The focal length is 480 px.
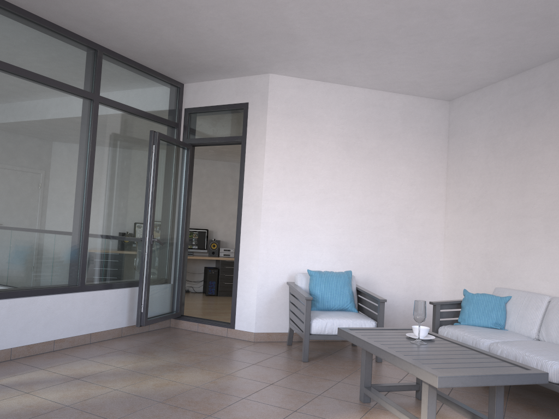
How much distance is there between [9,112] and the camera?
396cm

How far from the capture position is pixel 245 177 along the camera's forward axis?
533 cm

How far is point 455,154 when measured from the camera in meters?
5.75

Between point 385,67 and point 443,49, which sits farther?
point 385,67

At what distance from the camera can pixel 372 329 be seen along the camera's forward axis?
3682mm

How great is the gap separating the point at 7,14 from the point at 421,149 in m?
4.42

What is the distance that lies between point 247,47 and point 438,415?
349 cm

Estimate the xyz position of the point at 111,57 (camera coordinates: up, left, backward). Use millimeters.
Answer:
(1537, 1691, -4878)

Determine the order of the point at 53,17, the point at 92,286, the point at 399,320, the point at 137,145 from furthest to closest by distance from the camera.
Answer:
the point at 399,320 → the point at 137,145 → the point at 92,286 → the point at 53,17

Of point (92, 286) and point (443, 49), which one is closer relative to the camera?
point (443, 49)

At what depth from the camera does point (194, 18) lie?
13.2 feet

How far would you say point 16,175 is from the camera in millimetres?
4033

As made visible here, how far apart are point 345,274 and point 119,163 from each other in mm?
2606

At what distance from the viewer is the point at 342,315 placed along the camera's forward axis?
15.2ft

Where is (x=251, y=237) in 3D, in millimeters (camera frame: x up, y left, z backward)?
(-298, 298, -5237)

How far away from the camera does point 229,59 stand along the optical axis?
194 inches

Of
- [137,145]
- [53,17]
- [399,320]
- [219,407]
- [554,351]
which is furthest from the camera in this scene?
[399,320]

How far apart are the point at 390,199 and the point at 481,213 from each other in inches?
39.4

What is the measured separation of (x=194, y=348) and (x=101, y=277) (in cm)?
117

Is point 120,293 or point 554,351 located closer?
point 554,351

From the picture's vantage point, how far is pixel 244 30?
420 cm

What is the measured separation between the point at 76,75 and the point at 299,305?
9.94ft

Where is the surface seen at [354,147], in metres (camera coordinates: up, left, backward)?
(0.71, -0.86, -5.55)
